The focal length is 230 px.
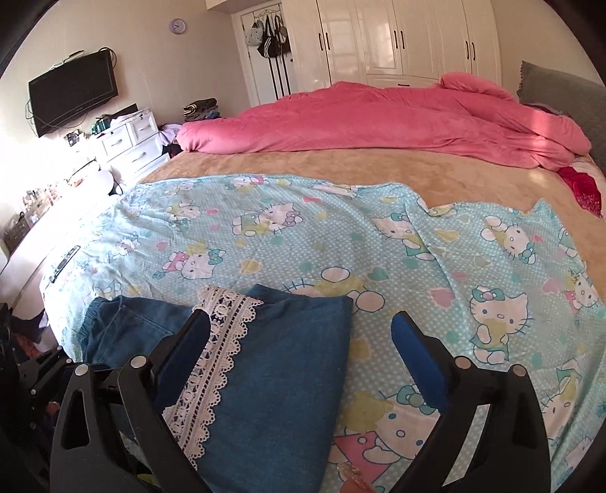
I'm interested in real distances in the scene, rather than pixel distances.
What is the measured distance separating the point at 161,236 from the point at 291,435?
43.1 cm

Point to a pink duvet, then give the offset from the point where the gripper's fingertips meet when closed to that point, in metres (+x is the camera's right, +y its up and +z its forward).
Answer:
(379, 125), offset (0.232, 0.403, 0.460)

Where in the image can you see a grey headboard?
(568, 99)

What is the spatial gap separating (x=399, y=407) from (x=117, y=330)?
1.092 ft

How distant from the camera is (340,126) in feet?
2.02

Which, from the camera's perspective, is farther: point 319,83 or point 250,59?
point 250,59

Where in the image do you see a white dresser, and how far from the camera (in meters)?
(129, 144), 1.180 meters

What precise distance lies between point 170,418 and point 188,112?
101.14 inches

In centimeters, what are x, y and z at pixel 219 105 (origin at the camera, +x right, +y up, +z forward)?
(-102.1, 182.1, 240.3)

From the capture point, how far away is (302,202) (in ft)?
1.38

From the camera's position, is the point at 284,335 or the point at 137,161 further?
the point at 137,161

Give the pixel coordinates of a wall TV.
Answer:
(72, 95)

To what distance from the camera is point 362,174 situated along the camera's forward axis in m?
0.49

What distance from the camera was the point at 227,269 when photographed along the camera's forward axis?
0.33 meters

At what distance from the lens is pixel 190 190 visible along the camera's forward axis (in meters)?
0.57

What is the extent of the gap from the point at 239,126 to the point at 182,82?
199.0 cm

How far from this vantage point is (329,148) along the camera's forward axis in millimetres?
641

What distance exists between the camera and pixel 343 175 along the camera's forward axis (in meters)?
0.49

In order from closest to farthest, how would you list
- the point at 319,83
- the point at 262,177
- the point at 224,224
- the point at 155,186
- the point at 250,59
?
the point at 224,224 → the point at 262,177 → the point at 155,186 → the point at 319,83 → the point at 250,59

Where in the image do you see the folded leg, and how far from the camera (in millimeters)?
(288, 379), 188 millimeters

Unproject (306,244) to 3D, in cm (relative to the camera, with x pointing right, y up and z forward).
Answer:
(0.8, 0.8, 33.7)

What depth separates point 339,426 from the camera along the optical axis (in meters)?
0.15
